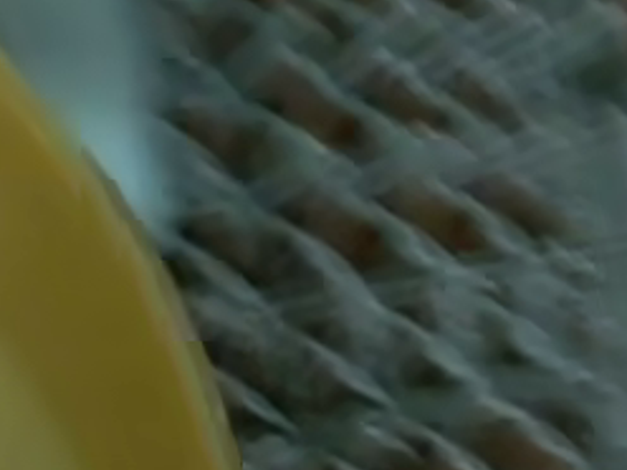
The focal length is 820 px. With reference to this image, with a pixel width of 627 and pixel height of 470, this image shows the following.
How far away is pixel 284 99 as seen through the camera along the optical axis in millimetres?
395

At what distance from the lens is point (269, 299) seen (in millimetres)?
371

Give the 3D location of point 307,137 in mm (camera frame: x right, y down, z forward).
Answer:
(-4, -46, 397)

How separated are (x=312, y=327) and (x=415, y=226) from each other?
0.079 meters

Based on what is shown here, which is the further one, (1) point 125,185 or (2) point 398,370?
(2) point 398,370

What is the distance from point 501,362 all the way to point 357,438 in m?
0.091

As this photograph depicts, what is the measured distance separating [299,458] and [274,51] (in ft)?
0.622

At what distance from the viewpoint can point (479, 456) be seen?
0.409 m

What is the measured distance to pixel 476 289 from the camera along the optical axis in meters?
0.425

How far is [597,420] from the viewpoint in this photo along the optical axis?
43.8 centimetres

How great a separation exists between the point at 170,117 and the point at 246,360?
4.44 inches

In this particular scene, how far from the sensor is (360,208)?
0.405 m

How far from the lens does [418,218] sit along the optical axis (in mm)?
419

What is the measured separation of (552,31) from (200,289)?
0.245 m

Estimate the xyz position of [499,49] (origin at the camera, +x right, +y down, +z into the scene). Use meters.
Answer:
(0.097, -0.097, 0.456)

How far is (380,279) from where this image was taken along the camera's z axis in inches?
15.86

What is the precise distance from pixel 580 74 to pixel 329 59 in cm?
14.2

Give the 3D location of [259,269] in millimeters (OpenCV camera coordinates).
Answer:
(-25, 16, 372)

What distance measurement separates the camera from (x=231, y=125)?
1.241 ft
